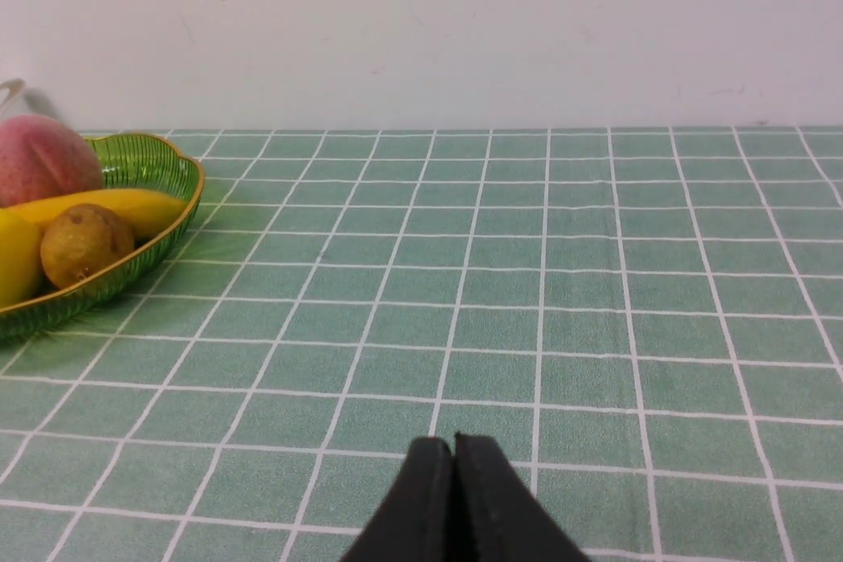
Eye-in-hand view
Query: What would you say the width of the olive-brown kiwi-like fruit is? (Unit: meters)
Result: 0.052 m
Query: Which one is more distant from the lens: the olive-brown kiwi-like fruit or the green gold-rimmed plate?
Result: The green gold-rimmed plate
